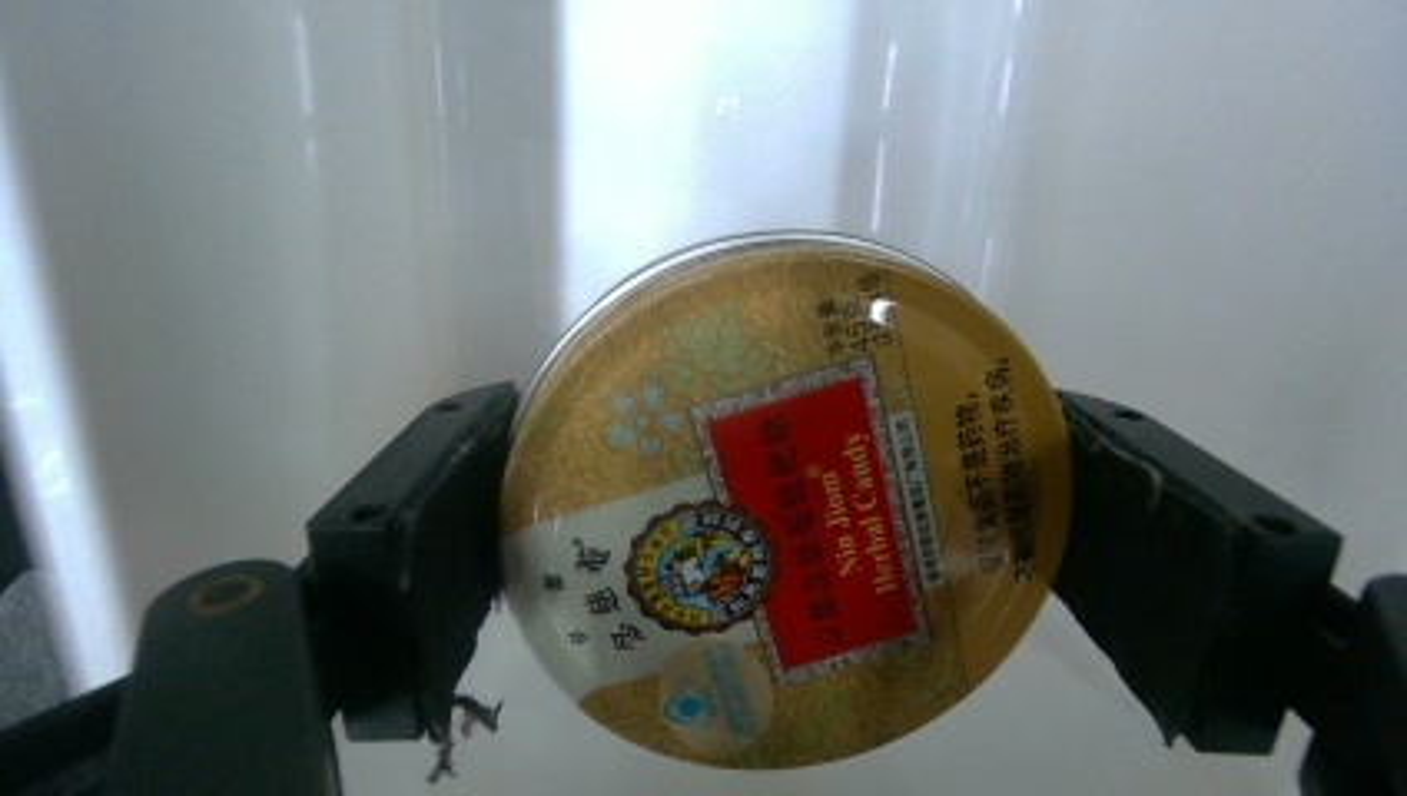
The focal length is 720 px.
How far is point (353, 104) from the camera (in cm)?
18.4
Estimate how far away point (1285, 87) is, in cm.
20.3
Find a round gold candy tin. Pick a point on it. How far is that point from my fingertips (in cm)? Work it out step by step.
Where the fingertips would meet: pixel (759, 439), depth: about 11.2 cm
Round gold candy tin: pixel (764, 548), depth: about 8.4 cm
Forward = object depth - fingertip depth = 8.4 - 11.2 = -2.8 cm
Right of the fingertips: about -0.2 cm
Down from the fingertips: about 1.1 cm
Distance = sqrt(forward^2 + right^2 + down^2) = sqrt((-2.8)^2 + (-0.2)^2 + 1.1^2) = 3.0 cm
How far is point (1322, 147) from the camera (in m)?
0.209
